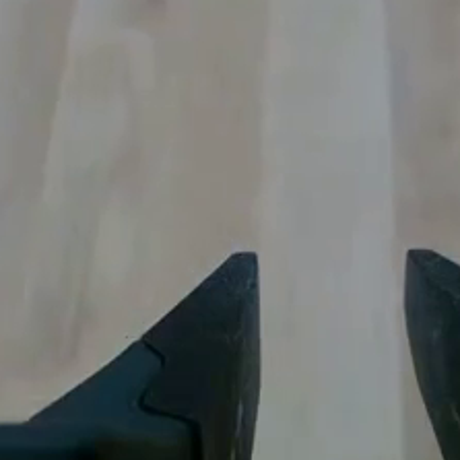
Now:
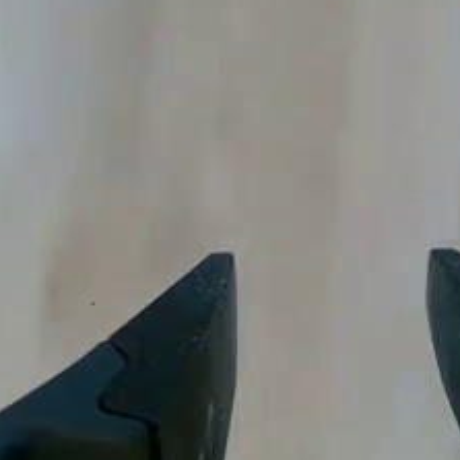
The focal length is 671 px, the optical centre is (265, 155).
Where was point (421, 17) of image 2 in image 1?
[328, 56]
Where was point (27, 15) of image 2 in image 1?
out of view
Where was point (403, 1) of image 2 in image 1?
[309, 43]
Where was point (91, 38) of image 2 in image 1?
out of view
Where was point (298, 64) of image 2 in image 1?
[203, 112]
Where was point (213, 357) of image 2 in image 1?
on the gripper
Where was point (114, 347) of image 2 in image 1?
on the gripper
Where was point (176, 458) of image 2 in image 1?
on the gripper
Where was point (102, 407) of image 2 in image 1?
on the gripper
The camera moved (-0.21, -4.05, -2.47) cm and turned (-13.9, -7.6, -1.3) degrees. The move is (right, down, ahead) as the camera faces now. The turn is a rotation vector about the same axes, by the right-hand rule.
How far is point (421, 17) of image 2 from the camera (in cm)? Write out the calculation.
Same point in image 1: (328, 56)
Lens distortion: small
Corrected for the turn = (328, 56) rotated by (13.9, 7.6, 1.3) degrees = (432, -122)
Disparity in y = -122 - 17 = -139 px
Pixels from centre = -122 - 155 = -277 px
Depth = (focal length * move down - pixels from centre * move ahead) / disparity = (671 * (-4.05) - (-277) * (-2.47)) / (-139) = (-2717.55 - 684.19) / (-139) = -3401.74 / (-139) = 24.5 cm
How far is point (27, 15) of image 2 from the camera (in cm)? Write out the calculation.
Same point in image 1: out of view, so can't triangulate
Depth ~ 34.8 cm
